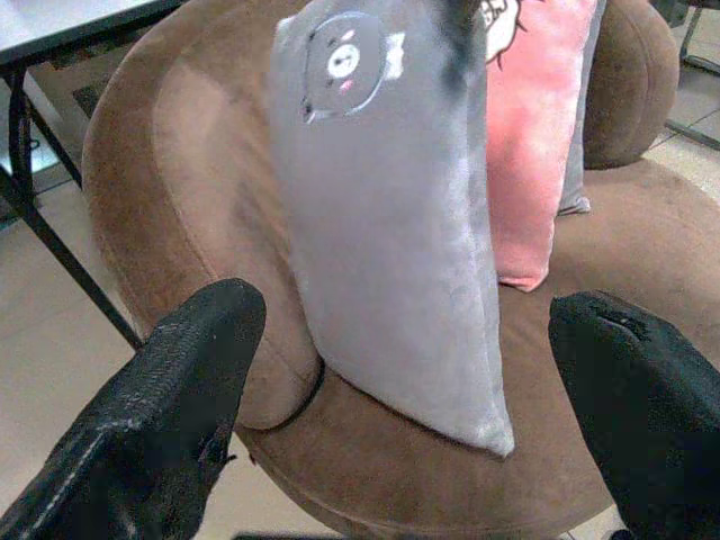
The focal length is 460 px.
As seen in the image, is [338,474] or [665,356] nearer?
[665,356]

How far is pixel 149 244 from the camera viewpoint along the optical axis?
0.423 meters

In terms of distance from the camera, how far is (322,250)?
1.420 ft

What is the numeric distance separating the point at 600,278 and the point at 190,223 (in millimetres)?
501

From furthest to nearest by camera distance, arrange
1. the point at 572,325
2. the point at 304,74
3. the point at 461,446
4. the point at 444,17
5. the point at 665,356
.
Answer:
the point at 461,446 > the point at 304,74 > the point at 444,17 > the point at 572,325 > the point at 665,356

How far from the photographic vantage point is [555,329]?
10.3 centimetres

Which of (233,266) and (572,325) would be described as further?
(233,266)

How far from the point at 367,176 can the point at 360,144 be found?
0.025m

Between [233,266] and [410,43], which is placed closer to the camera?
[410,43]

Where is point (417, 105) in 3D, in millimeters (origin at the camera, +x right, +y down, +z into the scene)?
(37, -117, 328)

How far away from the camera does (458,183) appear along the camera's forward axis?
337mm

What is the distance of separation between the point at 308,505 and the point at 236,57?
545mm

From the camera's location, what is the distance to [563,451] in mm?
467

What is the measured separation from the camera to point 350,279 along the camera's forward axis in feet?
1.393

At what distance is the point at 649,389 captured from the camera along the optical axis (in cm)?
6.9

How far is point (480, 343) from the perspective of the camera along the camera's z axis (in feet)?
1.295

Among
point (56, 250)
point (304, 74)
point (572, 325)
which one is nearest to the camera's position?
point (572, 325)

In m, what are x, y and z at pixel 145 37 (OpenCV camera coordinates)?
(-0.272, -0.285, 0.566)

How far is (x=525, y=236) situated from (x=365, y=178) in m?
0.264

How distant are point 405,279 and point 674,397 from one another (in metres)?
0.320

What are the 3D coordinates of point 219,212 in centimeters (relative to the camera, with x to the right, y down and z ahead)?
(-15.0, -5.8, 47.1)

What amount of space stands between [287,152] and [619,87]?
565 millimetres

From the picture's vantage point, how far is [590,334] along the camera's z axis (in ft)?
0.286
